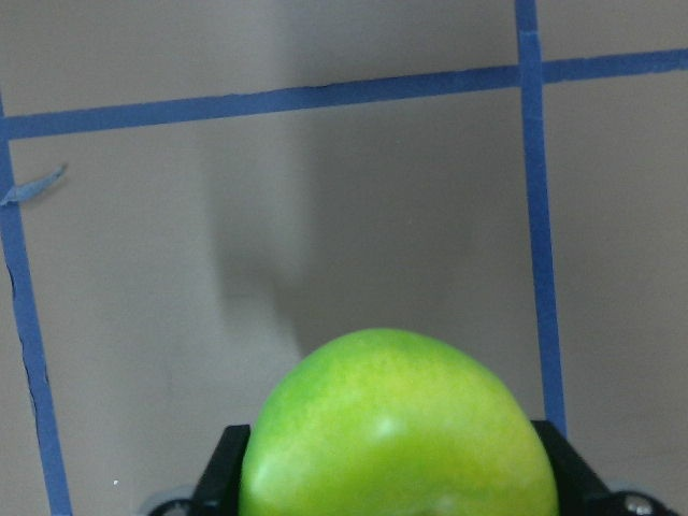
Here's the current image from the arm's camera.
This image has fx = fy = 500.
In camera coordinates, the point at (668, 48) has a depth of 22.8 cm.
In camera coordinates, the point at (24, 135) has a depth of 21.7 cm.
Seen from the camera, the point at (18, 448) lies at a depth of 23.0 cm.
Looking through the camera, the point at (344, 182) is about 22.6 cm away.
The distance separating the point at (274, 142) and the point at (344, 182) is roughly 3.6 cm.
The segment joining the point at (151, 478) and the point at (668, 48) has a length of 31.3 cm.
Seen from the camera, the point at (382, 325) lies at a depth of 23.3 cm.
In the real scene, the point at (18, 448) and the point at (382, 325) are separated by 17.8 cm, point to point.
